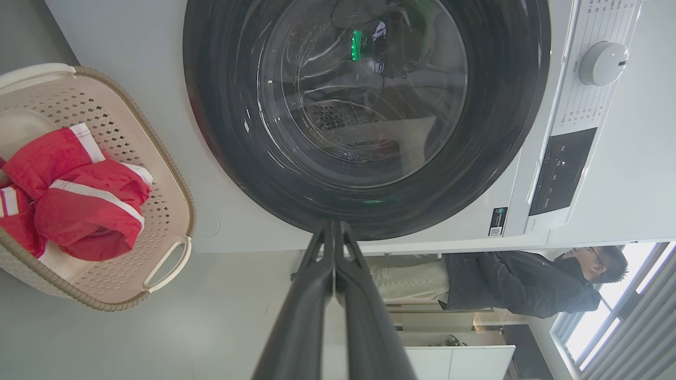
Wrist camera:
3D distance between the white washing machine near 121,68 and the point at 420,66 (cm): 43.8
3D distance between the point at 575,87 and the cream basket near 169,210 (cm): 63.3
3D distance between the point at 170,55 and the point at 598,59 (cm): 55.9
3D distance between the point at 299,171 and the point at 56,118 (cm): 33.4
the white washing machine near 121,68 z-depth (cm): 36.5
the cream basket near 169,210 camera distance (cm): 42.9
